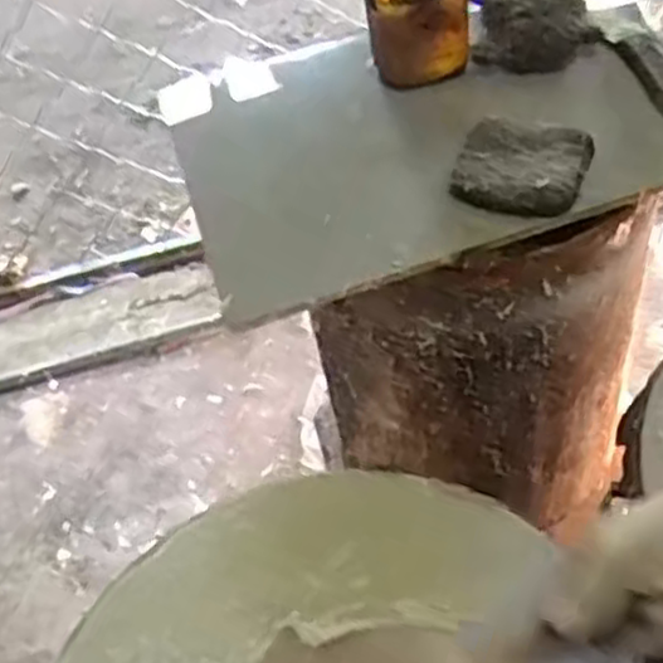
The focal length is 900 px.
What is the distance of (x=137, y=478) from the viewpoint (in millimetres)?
1766

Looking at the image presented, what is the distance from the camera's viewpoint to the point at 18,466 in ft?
5.94

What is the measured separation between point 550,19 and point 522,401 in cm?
37.2

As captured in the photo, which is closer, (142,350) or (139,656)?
(139,656)

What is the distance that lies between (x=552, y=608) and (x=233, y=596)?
227 mm

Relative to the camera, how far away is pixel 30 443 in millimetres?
1846

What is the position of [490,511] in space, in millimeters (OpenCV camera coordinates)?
(116, 131, 656)

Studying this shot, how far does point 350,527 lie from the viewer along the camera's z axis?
664 mm

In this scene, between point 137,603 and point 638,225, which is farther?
point 638,225

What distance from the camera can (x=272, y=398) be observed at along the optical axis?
73.59 inches

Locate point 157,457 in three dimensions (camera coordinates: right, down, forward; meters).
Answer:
(-0.338, 0.245, 1.788)

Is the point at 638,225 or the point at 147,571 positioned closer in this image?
the point at 147,571

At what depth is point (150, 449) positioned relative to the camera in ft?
5.92

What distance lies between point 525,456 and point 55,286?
159.9 cm

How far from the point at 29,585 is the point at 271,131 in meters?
1.15

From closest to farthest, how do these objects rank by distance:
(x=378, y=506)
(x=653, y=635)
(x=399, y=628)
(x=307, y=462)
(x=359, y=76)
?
(x=653, y=635) → (x=399, y=628) → (x=378, y=506) → (x=359, y=76) → (x=307, y=462)

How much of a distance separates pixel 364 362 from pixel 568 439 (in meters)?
0.25

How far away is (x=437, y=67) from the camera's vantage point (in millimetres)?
839

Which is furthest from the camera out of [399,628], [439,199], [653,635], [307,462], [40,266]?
[40,266]

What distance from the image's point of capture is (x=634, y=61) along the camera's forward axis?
0.83 m

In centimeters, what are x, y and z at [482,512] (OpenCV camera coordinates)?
(11.1, 13.2, 65.6)

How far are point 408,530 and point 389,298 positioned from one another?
219mm

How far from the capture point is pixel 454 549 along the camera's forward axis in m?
0.64
